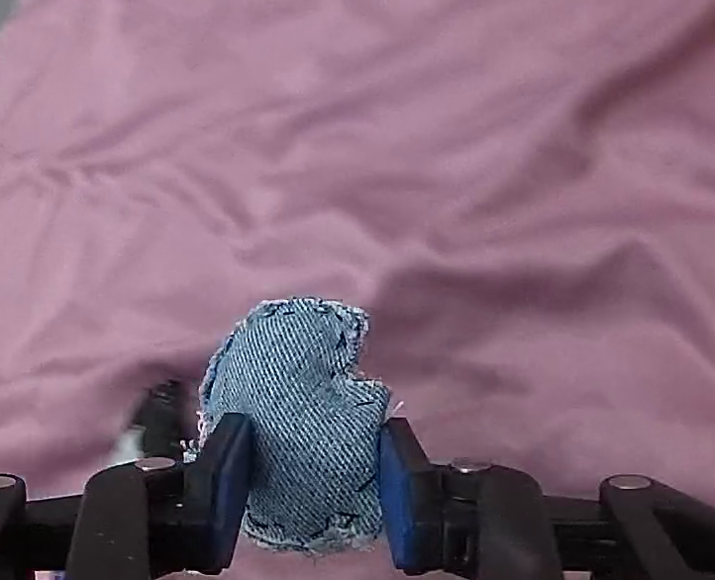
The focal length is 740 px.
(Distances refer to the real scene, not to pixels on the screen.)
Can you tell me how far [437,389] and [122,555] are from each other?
0.16m

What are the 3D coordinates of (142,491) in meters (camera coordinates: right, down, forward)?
(-0.027, 0.026, 0.088)

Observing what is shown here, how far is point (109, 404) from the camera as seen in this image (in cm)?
30.3

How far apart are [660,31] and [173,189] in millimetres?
236

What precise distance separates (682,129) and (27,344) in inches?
13.29

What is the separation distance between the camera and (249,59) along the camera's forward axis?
0.36 metres

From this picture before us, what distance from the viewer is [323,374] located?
14.1cm

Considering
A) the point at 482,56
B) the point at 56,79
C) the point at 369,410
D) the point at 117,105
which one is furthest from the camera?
the point at 56,79

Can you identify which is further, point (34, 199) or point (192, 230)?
point (34, 199)

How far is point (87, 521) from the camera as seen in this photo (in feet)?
0.26

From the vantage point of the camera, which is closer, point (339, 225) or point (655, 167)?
point (655, 167)

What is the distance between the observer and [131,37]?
44.9cm

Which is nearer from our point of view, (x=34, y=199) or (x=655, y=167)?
(x=655, y=167)

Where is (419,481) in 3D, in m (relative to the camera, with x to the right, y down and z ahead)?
(0.009, 0.028, 0.104)

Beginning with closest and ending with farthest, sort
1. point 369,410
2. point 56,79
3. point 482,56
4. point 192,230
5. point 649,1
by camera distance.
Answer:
point 369,410
point 649,1
point 482,56
point 192,230
point 56,79

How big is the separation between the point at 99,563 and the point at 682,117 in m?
0.21

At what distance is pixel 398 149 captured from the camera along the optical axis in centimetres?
28.2

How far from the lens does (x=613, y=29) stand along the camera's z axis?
0.25 metres

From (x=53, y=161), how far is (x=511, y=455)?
1.179 ft

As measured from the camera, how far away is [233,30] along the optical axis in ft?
1.28

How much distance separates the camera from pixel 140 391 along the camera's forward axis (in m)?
0.29

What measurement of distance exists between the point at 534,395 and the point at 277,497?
0.10 meters

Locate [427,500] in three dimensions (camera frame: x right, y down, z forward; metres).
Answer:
(0.010, 0.029, 0.100)
